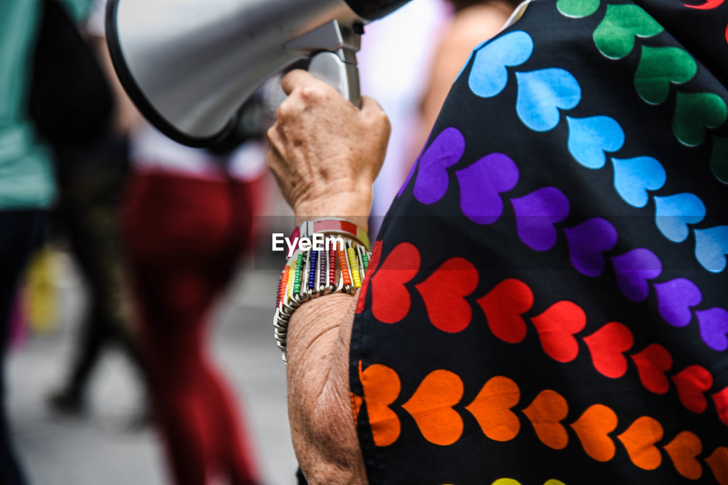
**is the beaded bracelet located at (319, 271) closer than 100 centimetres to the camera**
yes

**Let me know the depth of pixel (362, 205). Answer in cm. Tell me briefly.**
71.0 centimetres or so.

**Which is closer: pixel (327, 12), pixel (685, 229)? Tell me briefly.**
Pixel (685, 229), I think.

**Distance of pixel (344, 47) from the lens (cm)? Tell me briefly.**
The depth is 73.8 centimetres.

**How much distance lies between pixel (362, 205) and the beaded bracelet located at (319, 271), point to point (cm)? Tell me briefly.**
6.6 centimetres

